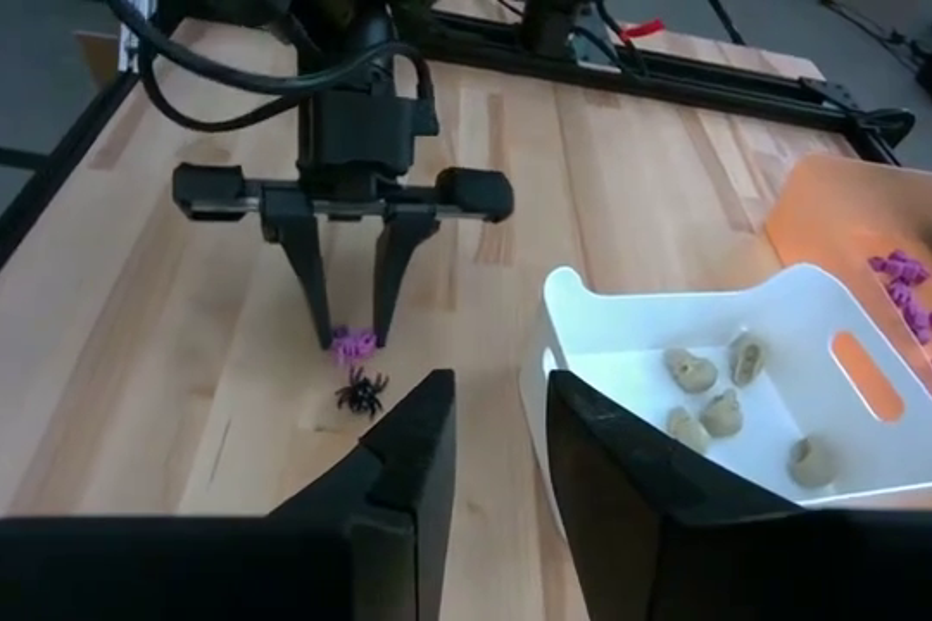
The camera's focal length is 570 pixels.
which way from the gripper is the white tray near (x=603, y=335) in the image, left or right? right
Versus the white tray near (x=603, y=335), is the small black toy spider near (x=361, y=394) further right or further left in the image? left
